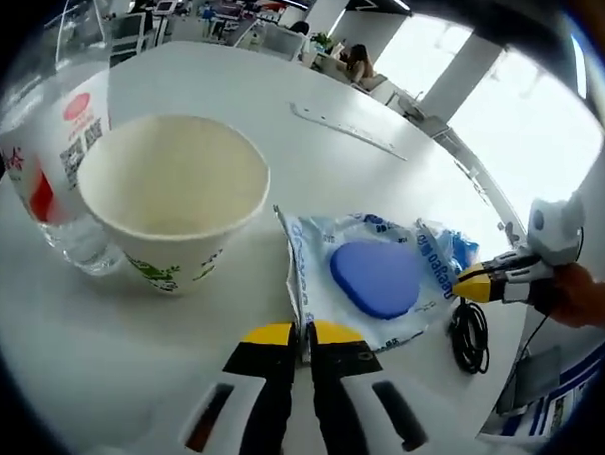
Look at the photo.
[request] The point at (x=304, y=389) — depth? No need to be exact.
[reply] 10 centimetres
[request] How far does the point at (x=306, y=119) sit from the point at (x=221, y=155)? No need to be exact.
[reply] 29 centimetres
[request] How far is the point at (x=289, y=335) from where the picture was taken? No need to be exact.
[reply] 9 centimetres
[request] What distance separates the point at (x=305, y=76) from the camera? No need to be exact.
[reply] 56 centimetres
[request] How far is the point at (x=221, y=155) from where the picture was taken? No need to be exact.
[reply] 8 centimetres
[request] What's the camera's distance to the point at (x=162, y=354)? No need to be exact.
[reply] 8 centimetres
[request] Estimate the real-world distance between the point at (x=305, y=76) and the point at (x=289, y=335). No need to be exact.
[reply] 72 centimetres
[request] Do you think the point at (x=306, y=119) or the point at (x=471, y=329) is closer to the camera?
[reply] The point at (x=471, y=329)
